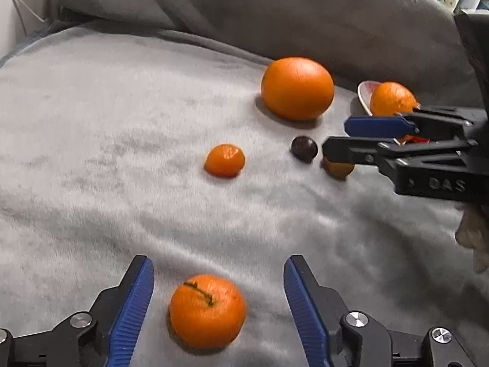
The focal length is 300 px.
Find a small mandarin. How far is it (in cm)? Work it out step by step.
Pixel: (223, 160)
Endpoints: (206, 156), (244, 165)
Span in pixels = sqrt((244 - 206)**2 + (165 - 156)**2) = 39 px
True span ~ 2.9 cm
Depth = focal length * true span / span in pixels = 300 * 2.9 / 39 = 22.3 cm
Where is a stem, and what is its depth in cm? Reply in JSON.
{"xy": [210, 300], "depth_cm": 12.6}
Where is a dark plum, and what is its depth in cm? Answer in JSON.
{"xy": [304, 148], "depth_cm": 24.8}
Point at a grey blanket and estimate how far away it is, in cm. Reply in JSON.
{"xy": [29, 163], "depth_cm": 17.8}
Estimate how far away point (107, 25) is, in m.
0.325
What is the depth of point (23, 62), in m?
0.252
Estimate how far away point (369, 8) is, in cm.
29.5
